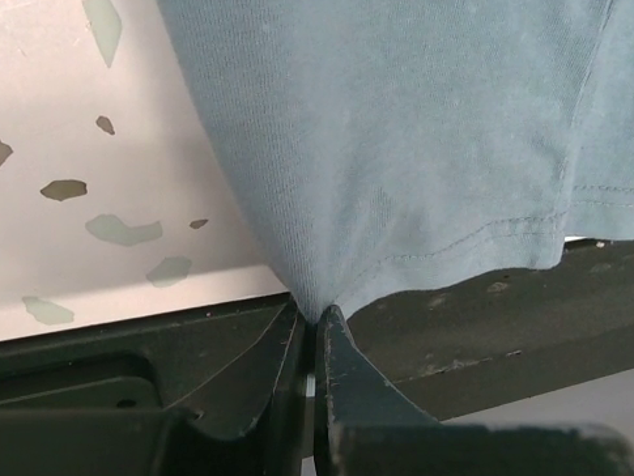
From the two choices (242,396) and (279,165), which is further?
(279,165)

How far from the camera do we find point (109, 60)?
0.367ft

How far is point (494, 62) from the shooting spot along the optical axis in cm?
13.6

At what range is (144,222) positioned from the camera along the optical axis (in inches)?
5.60

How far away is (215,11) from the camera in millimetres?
106

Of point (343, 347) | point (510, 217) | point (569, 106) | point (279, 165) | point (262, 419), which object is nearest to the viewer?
point (262, 419)

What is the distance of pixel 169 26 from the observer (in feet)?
0.352

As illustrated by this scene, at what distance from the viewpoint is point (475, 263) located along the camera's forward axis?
0.183 metres

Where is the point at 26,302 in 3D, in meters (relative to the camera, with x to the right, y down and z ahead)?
(-0.083, 0.019, 0.149)

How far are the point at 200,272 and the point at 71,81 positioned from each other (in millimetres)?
68

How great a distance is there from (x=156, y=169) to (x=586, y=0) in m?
0.123

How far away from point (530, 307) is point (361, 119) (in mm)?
134

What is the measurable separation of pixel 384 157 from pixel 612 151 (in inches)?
3.37

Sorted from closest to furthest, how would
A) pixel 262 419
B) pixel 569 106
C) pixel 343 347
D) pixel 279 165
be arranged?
pixel 262 419 < pixel 343 347 < pixel 279 165 < pixel 569 106

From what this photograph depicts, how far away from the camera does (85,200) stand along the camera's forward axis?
0.133m

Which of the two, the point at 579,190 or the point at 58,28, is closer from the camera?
the point at 58,28

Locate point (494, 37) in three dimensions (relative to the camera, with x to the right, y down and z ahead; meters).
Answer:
(0.047, -0.053, 0.131)

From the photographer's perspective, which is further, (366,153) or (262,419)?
(366,153)

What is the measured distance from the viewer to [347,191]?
0.145 meters

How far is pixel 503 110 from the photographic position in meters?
0.146

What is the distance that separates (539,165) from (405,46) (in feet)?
0.220

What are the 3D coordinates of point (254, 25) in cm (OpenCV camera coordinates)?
(-1.4, -4.6, 11.0)
